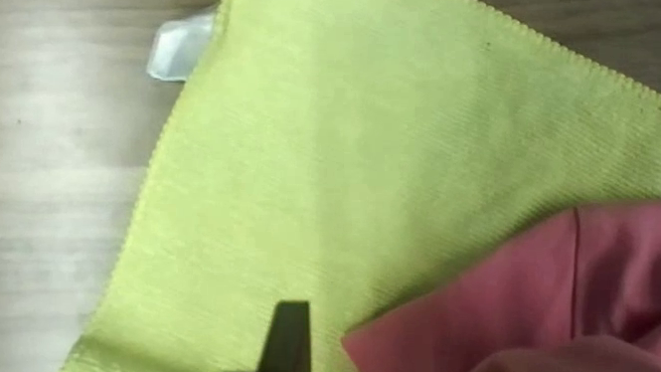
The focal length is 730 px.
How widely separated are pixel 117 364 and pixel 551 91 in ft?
0.532

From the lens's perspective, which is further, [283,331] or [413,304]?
[413,304]

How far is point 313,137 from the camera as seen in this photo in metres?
0.236

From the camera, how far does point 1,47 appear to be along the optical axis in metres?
0.242

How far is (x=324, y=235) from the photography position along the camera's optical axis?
23.7cm

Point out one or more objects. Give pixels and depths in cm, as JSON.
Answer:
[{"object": "flat yellow cloth", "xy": [347, 124], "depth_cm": 23.6}]

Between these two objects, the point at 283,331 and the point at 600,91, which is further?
the point at 600,91

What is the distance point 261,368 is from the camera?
0.127 m

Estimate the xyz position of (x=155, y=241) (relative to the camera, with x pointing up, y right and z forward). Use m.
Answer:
(-0.018, -0.056, 0.236)

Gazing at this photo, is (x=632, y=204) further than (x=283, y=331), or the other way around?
(x=632, y=204)

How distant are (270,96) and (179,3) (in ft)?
0.145

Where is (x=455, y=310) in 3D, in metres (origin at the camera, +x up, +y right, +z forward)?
(-0.039, 0.039, 0.223)

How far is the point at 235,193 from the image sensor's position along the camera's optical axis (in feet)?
0.773

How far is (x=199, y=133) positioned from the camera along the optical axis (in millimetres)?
234

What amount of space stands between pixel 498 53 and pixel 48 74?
146 millimetres

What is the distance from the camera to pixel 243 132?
0.770 ft

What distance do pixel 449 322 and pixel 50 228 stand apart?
0.133m

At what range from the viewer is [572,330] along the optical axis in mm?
222
